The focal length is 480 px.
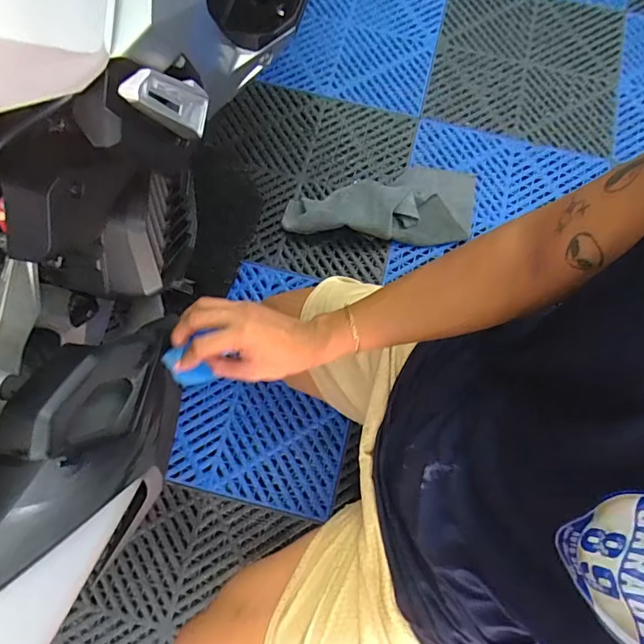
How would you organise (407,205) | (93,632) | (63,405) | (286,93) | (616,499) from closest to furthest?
1. (616,499)
2. (63,405)
3. (93,632)
4. (407,205)
5. (286,93)

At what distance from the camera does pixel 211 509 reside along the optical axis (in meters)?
0.765

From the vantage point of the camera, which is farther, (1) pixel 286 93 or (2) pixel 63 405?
(1) pixel 286 93

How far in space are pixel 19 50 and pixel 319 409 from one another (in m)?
0.661

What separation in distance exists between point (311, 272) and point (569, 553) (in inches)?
26.31

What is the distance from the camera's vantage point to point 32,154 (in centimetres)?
41.2

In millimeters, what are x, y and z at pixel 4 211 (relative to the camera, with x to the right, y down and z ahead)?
(-253, -88, 379)

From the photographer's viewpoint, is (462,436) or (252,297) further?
(252,297)

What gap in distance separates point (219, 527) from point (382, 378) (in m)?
0.396

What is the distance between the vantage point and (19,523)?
0.324 metres

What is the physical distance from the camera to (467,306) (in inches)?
17.50

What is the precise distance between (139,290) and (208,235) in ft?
1.324

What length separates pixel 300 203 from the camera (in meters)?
0.905

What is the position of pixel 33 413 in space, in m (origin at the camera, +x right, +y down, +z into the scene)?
(-0.218, 0.069, 0.360)

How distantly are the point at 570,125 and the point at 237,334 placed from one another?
3.006 feet

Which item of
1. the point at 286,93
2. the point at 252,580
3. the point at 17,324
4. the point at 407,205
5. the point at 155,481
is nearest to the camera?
the point at 155,481

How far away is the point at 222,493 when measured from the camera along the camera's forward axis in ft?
2.530

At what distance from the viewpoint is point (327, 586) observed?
1.627 feet

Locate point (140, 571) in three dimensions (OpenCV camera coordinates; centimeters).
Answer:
(-28.0, 38.6, 73.6)

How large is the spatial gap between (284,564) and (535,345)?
378 mm

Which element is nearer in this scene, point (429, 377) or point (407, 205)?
point (429, 377)

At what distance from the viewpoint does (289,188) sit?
0.933 metres

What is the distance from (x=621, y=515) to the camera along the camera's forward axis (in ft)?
0.848
